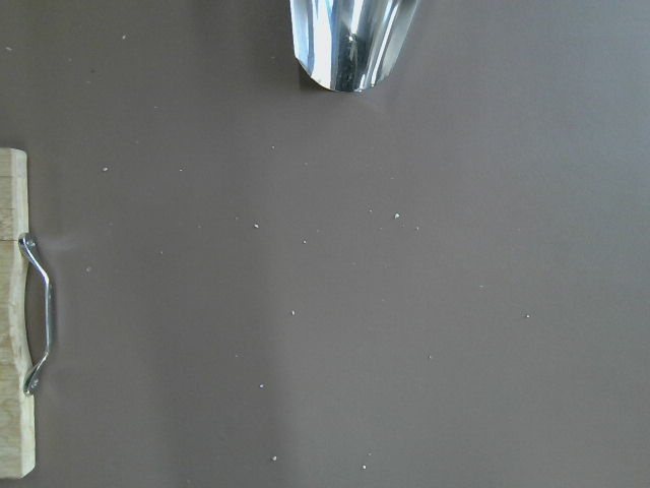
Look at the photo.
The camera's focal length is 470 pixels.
Prompt: How far is the point at (587, 291) to the metal scoop @ (351, 42)?
A) 381 millimetres
B) 245 millimetres
Response: B)

Prompt: I want to know how far the metal scoop @ (351, 42) is from the camera.
A) 596 millimetres
B) 316 millimetres
Response: B)

Prompt: What's the camera depth reading for the point at (176, 320)?
A) 644 millimetres
B) 188 millimetres
C) 348 millimetres
D) 102 millimetres
Response: C)

Prompt: For the log: distance between the point at (39, 419) and the point at (176, 31)?
A) 470 millimetres
B) 722 millimetres
C) 306 millimetres
D) 1110 millimetres
Response: C)

Prompt: Find the distance between the point at (176, 31) and the camera.
A) 571 millimetres
B) 338 millimetres
Response: B)

Prompt: What is the depth value of the point at (39, 419)?
A) 353 millimetres
B) 186 millimetres
Response: A)

